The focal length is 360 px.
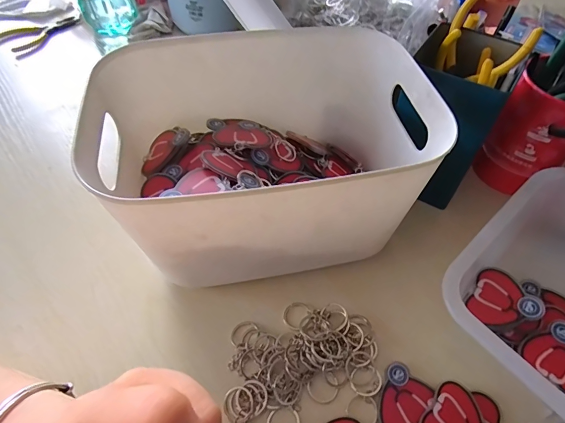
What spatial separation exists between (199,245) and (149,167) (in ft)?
0.41

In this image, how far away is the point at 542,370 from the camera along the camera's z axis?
0.25 metres

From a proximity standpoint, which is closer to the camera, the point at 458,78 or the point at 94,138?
the point at 94,138

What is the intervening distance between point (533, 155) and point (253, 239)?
30.1cm

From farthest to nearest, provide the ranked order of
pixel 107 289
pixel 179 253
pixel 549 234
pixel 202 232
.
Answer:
pixel 107 289 → pixel 549 234 → pixel 179 253 → pixel 202 232

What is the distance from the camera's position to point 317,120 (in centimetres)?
38.9

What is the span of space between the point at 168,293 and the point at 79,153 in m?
0.16

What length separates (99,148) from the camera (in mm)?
260

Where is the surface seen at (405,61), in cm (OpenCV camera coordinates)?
(10.3, -12.6, 29.8)

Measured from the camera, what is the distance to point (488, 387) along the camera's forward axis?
27.9cm

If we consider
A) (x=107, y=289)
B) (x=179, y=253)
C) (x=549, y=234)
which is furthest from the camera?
(x=107, y=289)

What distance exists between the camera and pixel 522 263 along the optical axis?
0.32m

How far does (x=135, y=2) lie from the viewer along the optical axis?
606mm

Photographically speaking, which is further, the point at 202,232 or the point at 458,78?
the point at 458,78

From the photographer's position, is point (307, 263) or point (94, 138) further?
point (307, 263)

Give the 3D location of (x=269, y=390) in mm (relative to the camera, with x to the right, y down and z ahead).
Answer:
(-10, 138, 279)

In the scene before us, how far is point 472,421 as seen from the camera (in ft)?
0.86

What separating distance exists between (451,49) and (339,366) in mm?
303

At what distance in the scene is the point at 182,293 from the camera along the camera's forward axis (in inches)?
13.38

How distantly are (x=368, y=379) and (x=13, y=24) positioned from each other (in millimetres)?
779

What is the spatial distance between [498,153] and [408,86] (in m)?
0.16

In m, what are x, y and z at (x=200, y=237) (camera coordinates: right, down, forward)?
(-0.054, 0.017, 0.244)

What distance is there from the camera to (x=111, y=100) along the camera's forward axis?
0.30 m
